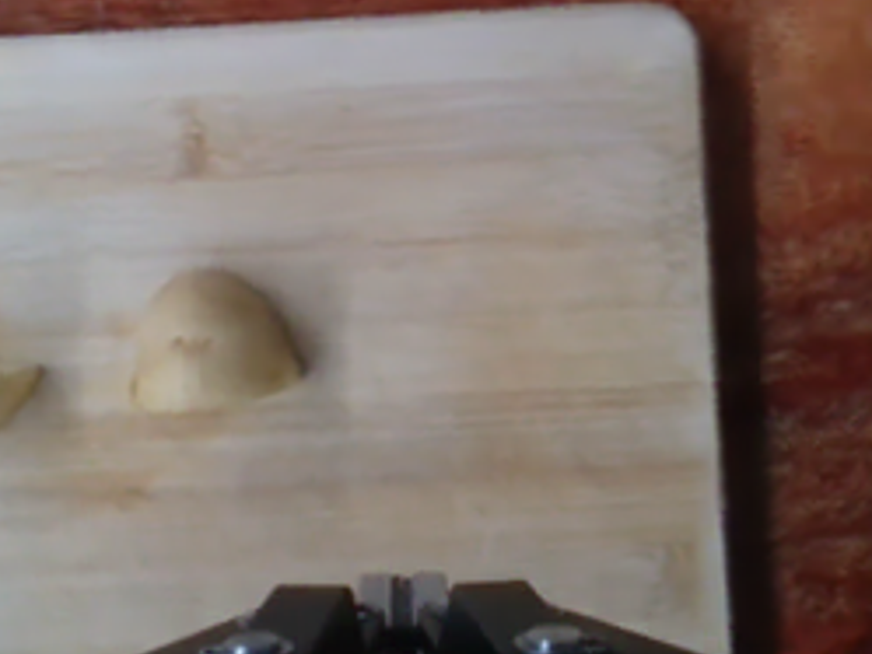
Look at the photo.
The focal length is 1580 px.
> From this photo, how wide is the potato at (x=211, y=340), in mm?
39 millimeters, roughly.
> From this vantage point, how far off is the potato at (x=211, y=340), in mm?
Maybe 383 millimeters.
